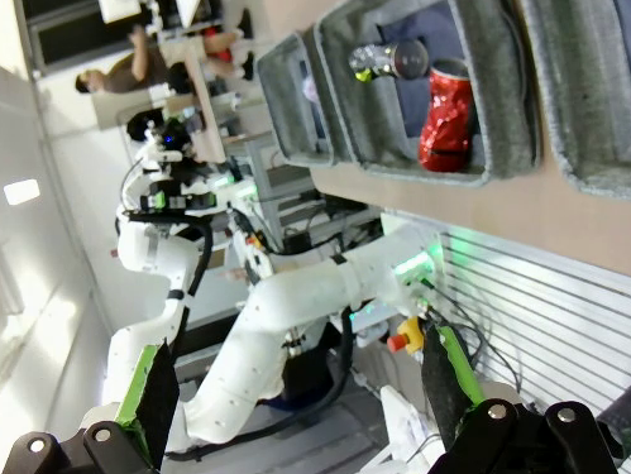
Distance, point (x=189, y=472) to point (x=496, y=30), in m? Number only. 4.748
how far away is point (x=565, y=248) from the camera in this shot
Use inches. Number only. 16.5
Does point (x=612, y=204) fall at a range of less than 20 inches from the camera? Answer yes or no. yes
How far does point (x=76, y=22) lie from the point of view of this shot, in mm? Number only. 5021
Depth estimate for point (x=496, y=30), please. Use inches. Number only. 14.1
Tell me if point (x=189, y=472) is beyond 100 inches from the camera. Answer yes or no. yes
